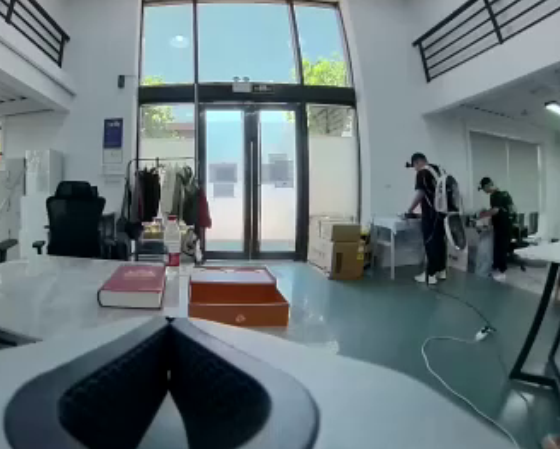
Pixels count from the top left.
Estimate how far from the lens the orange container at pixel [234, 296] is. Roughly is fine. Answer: It's 71 centimeters away.
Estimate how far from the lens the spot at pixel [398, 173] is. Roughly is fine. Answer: It's 414 centimeters away.
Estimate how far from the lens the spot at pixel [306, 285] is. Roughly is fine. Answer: It's 310 centimeters away.
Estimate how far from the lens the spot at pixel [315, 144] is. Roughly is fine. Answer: It's 405 centimeters away.
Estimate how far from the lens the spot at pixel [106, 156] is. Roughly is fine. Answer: It's 291 centimeters away.
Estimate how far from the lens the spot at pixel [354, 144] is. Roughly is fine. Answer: It's 425 centimeters away.
